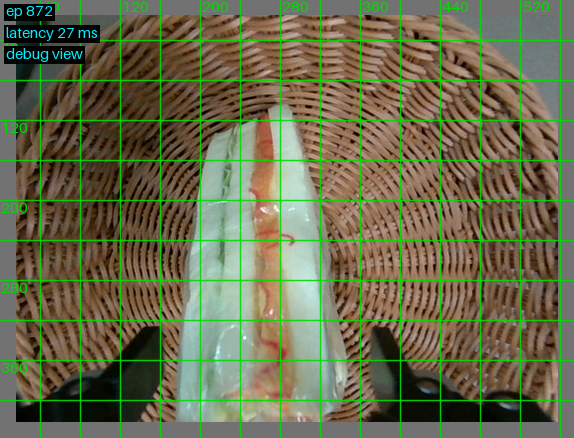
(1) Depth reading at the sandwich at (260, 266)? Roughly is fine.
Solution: Its depth is about 14 centimeters.
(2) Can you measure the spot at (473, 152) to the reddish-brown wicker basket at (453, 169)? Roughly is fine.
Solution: Roughly 2 centimeters in a straight line.
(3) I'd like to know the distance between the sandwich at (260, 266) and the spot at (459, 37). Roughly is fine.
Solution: Around 13 centimeters, point to point.
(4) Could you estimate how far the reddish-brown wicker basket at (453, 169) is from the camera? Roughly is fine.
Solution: About 21 centimeters from the camera.
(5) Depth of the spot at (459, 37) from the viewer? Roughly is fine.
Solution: 17 centimeters from the camera.
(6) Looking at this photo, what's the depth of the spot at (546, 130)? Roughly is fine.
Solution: Approximately 17 centimeters.
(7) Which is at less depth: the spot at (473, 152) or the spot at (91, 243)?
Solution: The spot at (473, 152) is nearer the lens.
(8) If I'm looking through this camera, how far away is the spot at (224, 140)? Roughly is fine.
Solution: It's 20 centimeters away.
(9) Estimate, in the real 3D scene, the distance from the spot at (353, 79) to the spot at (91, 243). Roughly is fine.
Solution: Roughly 18 centimeters in a straight line.
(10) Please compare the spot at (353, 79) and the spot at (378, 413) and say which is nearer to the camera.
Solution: Looks like the spot at (378, 413).
